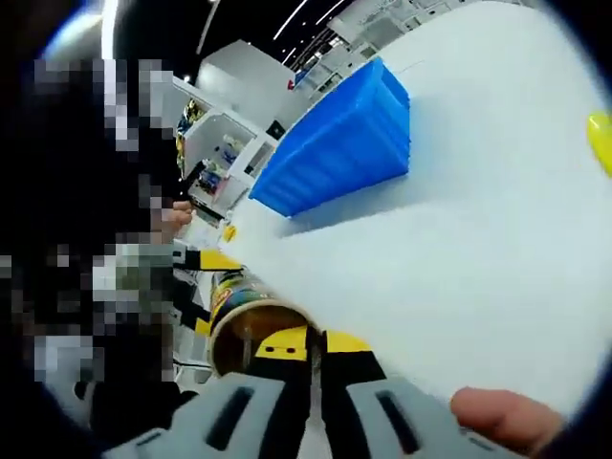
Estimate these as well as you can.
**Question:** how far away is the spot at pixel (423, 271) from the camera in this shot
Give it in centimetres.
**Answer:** 10.7 centimetres

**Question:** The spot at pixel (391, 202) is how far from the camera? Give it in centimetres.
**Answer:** 15.9 centimetres

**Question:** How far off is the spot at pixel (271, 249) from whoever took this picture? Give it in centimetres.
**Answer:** 32.4 centimetres

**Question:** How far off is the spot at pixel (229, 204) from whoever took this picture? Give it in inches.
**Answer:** 58.5 inches

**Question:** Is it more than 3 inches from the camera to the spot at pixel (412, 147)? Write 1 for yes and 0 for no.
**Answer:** 1

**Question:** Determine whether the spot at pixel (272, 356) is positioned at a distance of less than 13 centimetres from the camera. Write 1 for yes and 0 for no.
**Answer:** 1

